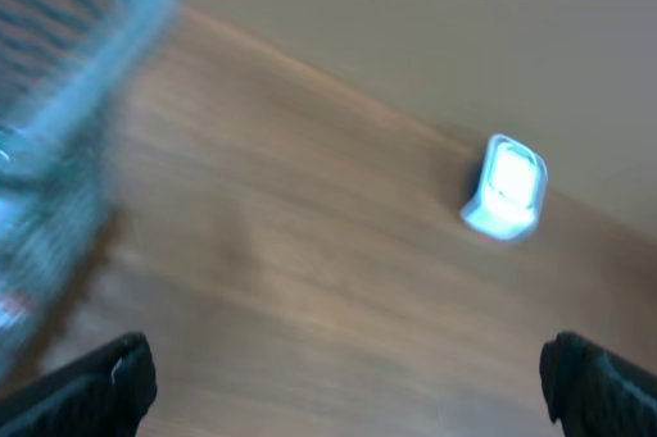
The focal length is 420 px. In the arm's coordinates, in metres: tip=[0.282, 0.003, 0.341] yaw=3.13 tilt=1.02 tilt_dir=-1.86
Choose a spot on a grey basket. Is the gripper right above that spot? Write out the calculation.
Grey basket: at (13, 80)
Going straight down, the gripper lands at: (194, 415)
Offset right in the picture: about -0.195 m
Offset up in the picture: about 0.235 m
Picture right, in the arm's axes = (cos(yaw), sin(yaw)) = (cos(3.13), sin(3.13)) = (-1.000, 0.012)
Picture up, in the arm's axes = (-sin(yaw), cos(yaw)) = (-0.012, -1.000)
Move = offset right * picture right + offset up * picture up = -0.195 * (-1.000, 0.012) + 0.235 * (-0.012, -1.000) = (0.192, -0.237) m
Goal = tip + move = (0.282, 0.003) + (0.192, -0.237) = (0.474, -0.234) m
Length of the move = sqrt(0.192^2 + (-0.237)^2) = 0.305 m
Lined up (within 0.02 m)? 0.305 >= 0.02, so no
